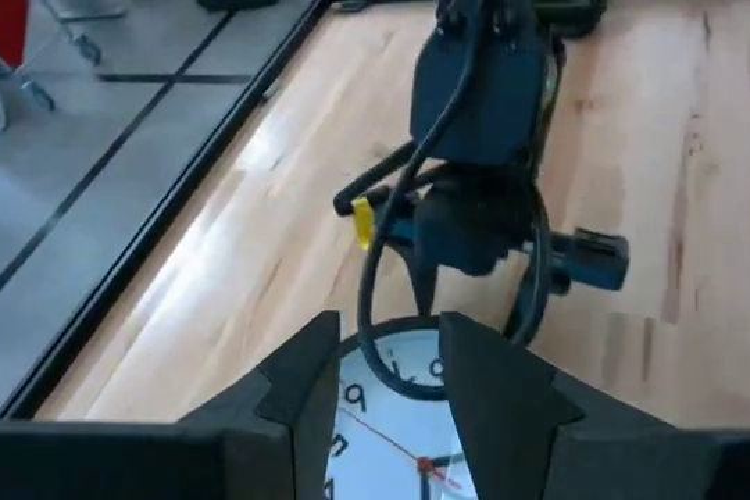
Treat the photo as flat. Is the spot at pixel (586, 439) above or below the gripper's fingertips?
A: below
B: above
A: below
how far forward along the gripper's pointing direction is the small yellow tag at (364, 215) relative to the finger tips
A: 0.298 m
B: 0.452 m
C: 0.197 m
C: 0.197 m
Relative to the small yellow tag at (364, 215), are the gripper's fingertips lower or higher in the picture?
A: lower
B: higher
A: lower
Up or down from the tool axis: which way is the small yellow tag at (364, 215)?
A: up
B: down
B: down
